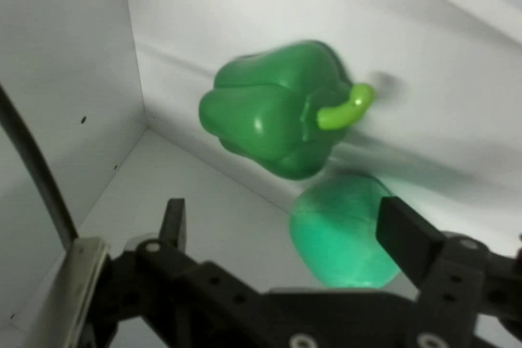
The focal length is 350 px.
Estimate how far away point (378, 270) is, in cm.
16.9
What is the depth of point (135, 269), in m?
0.112
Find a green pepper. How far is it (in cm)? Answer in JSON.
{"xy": [281, 107], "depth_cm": 12.0}
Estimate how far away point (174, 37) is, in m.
0.181
